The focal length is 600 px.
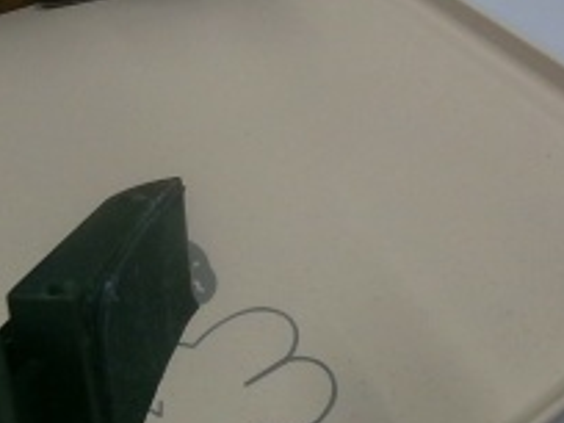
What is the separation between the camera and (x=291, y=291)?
20.8 cm

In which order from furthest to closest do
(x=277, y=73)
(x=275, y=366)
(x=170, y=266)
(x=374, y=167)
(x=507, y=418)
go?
(x=277, y=73)
(x=374, y=167)
(x=275, y=366)
(x=507, y=418)
(x=170, y=266)

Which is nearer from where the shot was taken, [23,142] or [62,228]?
[62,228]

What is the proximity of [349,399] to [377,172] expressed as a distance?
0.095 m

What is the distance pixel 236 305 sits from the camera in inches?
8.17

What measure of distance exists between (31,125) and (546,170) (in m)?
0.228

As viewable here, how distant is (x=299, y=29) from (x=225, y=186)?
0.377 feet

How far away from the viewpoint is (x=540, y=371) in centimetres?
17.4

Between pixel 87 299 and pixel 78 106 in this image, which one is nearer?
pixel 87 299

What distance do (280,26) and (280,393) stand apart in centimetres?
20.4

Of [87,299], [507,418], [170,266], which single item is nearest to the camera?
[87,299]

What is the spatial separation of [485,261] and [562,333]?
0.035 m

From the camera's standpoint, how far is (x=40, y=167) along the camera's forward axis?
270 millimetres

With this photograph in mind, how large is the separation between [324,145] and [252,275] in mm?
69

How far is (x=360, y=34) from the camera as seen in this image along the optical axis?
0.999ft

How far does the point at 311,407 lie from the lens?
18.0cm

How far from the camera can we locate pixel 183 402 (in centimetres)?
18.7

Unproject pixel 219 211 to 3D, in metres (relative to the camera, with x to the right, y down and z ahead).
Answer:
(-0.023, 0.000, 0.238)

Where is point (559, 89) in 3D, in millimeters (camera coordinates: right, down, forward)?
(124, -54, 253)

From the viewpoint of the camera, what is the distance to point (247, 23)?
0.324m

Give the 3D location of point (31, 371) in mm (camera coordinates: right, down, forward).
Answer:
(-27, 18, 71)

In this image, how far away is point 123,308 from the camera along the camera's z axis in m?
0.077

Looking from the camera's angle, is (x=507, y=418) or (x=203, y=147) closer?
(x=507, y=418)
